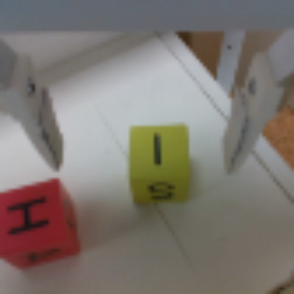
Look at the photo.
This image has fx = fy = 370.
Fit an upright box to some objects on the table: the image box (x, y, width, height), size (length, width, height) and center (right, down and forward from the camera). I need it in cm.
1. yellow letter cube: [130, 126, 59, 77]; [3.4, 3.3, 3.6]; [0.7, 1.2, 21.5] cm

